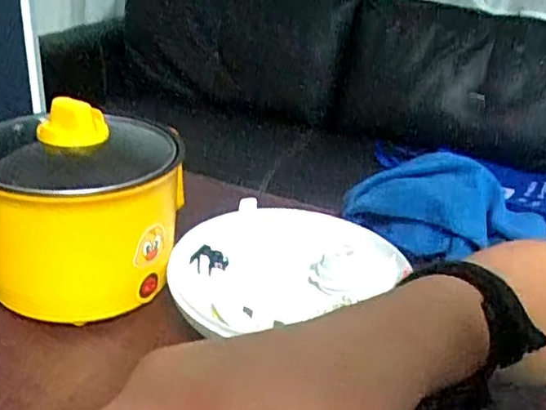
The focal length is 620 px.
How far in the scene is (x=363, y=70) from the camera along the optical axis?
33.6 centimetres

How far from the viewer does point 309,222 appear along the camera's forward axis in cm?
62.5

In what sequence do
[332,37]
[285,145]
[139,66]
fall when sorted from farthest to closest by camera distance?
[139,66] → [285,145] → [332,37]

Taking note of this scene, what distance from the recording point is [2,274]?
0.481 meters

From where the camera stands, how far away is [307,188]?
0.615m

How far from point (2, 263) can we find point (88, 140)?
0.116 m

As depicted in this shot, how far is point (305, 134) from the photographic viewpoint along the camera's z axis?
0.488 m

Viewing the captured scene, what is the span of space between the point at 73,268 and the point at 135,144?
135 mm

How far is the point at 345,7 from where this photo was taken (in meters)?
0.258

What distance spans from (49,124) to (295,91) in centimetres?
19.7

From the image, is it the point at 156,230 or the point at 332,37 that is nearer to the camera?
the point at 332,37

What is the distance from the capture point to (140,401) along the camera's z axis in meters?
0.178

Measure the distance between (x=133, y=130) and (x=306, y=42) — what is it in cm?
24.9

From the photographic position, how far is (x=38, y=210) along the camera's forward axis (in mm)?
437

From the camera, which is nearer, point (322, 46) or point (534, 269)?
point (322, 46)

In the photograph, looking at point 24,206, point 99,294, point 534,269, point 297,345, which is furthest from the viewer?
point 99,294

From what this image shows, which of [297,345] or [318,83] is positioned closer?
[297,345]

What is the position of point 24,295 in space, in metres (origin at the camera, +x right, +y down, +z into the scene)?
(-0.194, 0.071, 0.481)

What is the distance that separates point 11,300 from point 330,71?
0.313m

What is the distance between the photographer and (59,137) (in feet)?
1.578

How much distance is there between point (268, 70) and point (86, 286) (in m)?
0.215

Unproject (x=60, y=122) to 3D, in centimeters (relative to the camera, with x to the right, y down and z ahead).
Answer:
(-16.7, -6.4, 48.3)

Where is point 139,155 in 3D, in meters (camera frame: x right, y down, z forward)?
(-0.119, -0.044, 0.552)
